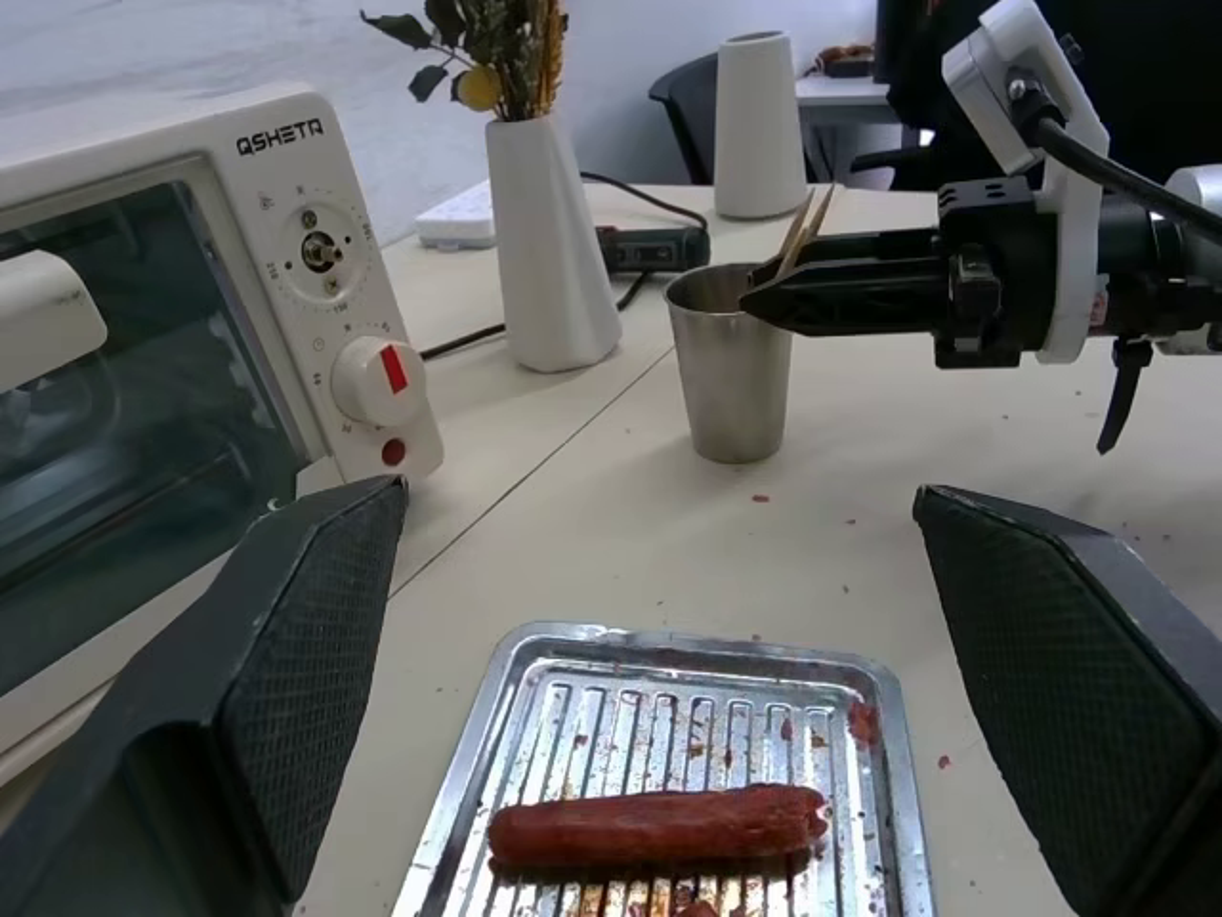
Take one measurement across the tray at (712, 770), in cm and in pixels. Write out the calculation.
Physical size ≈ 14.5 cm
Opposite edges: (449, 770), (911, 770)
Size in the image = 911 − 449 = 462 px
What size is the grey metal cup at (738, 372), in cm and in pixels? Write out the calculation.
Physical size ≈ 10.1 cm
Opposite edges: (720, 266), (754, 460)
Size in the image = √((754 − 720)² + (460 − 266)²) = 197 px
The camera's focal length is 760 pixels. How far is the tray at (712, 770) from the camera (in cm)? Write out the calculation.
Distance = focal length × physical size ÷ size in the image = 760 × 14.5 ÷ 462 = 23.9 cm
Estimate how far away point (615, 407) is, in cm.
45.5
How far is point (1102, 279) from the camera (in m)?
0.254
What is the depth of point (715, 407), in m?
0.373
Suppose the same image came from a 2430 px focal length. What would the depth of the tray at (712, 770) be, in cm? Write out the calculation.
Distance = focal length × physical size ÷ size in the image = 2430 × 14.5 ÷ 462 = 76.3 cm
